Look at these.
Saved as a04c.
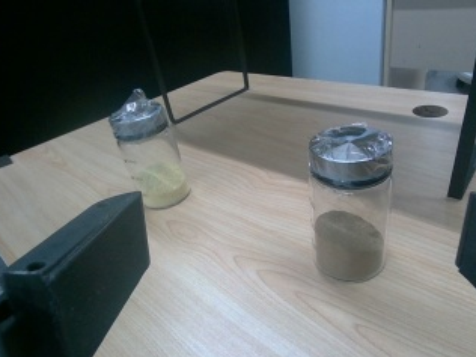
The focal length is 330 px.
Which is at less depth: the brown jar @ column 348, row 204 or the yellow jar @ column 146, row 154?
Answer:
brown jar
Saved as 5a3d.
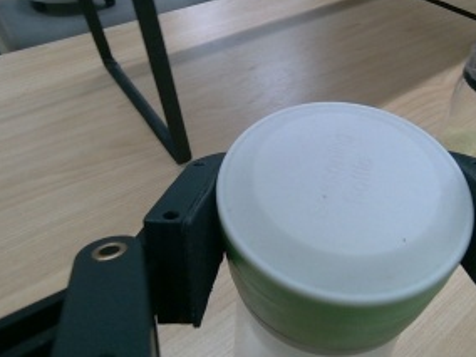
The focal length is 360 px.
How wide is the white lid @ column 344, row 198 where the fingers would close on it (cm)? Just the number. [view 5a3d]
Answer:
5.6
